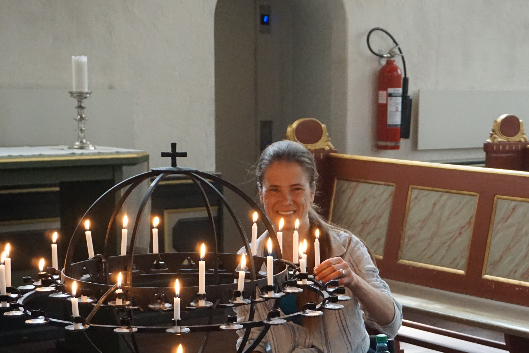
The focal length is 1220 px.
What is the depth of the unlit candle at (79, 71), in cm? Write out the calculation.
Opposite edges: (78, 55), (80, 92)
Actual size ≈ 18.5 cm
Size in the image = √((80 − 78)² + (92 − 55)²) = 37 px
Distance = focal length × actual size / size in the image = 1220 × 18.5 / 37 = 610.0 cm
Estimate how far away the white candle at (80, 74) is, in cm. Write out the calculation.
Opposite edges: (78, 55), (80, 92)
Actual size ≈ 18.6 cm
Size in the image = √((80 − 78)² + (92 − 55)²) = 37 px
Distance = focal length × actual size / size in the image = 1220 × 18.6 / 37 = 613.3 cm
